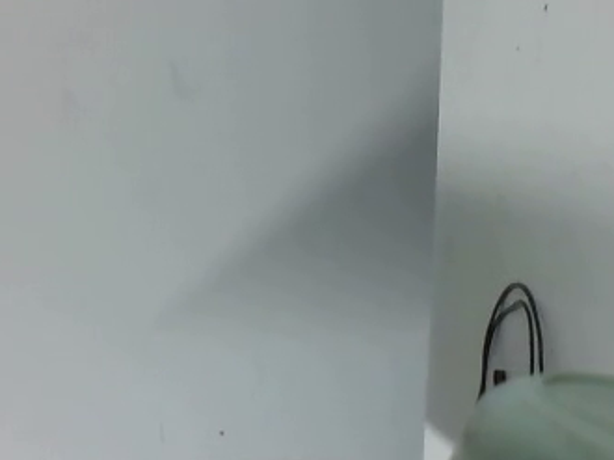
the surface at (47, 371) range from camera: 94.2 centimeters.
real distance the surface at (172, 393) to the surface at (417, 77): 34.6 centimeters.
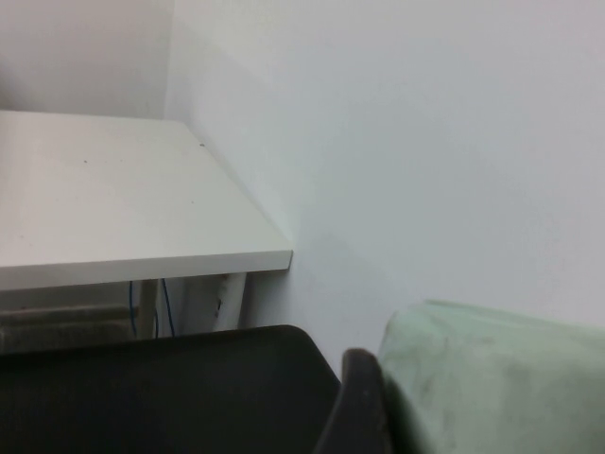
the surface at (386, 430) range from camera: 8.4 centimeters.
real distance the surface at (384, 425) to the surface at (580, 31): 38.2 centimeters.
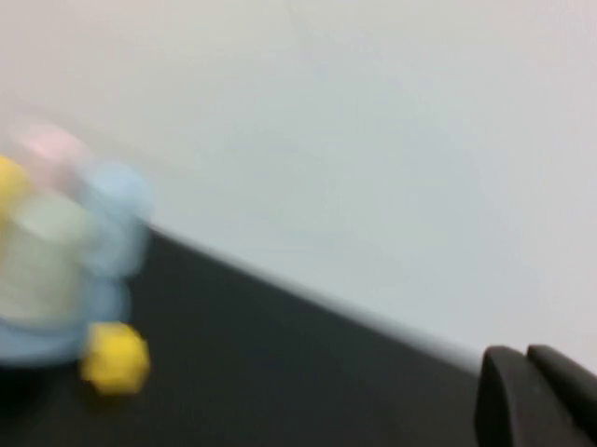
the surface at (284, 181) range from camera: 54.9 centimeters.
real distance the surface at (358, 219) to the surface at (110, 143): 25.2 centimeters.
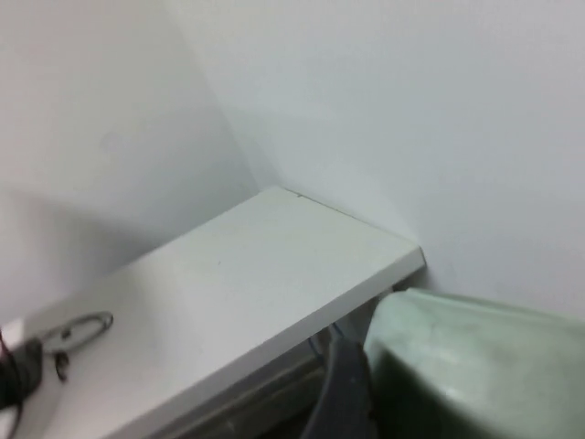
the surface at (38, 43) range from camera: 80.9 centimeters.
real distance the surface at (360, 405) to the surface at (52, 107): 86.6 centimeters.
